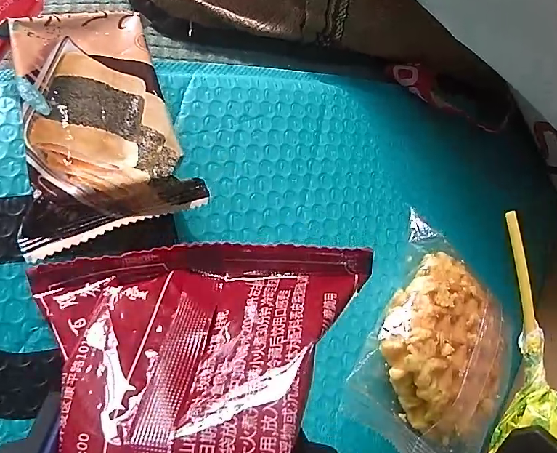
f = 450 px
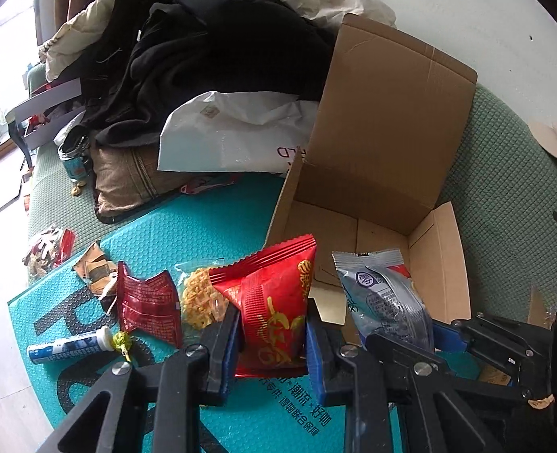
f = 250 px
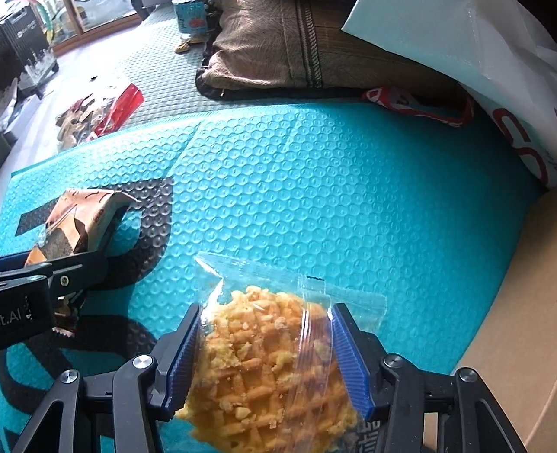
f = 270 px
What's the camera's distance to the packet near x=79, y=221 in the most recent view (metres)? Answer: 0.124
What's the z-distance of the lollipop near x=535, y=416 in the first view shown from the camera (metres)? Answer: 0.098
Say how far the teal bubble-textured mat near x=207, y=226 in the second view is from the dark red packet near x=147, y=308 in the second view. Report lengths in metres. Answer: 0.166
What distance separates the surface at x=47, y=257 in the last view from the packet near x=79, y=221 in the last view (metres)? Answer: 0.035
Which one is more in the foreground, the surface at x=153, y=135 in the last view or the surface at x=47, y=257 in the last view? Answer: surface at x=47, y=257 in the last view
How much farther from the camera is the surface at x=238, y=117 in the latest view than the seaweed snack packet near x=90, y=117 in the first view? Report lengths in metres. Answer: 0.053
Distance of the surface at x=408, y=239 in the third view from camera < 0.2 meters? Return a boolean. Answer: True
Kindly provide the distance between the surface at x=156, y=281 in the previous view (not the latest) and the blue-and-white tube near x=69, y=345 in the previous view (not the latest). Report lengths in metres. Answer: 0.155
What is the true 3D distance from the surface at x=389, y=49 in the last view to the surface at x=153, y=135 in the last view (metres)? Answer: 0.192
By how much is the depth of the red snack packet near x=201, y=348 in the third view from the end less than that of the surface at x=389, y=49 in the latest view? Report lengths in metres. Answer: 0.053
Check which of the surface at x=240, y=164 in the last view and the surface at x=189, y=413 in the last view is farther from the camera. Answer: surface at x=240, y=164 in the last view
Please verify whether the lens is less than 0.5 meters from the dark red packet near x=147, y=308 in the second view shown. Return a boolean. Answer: True
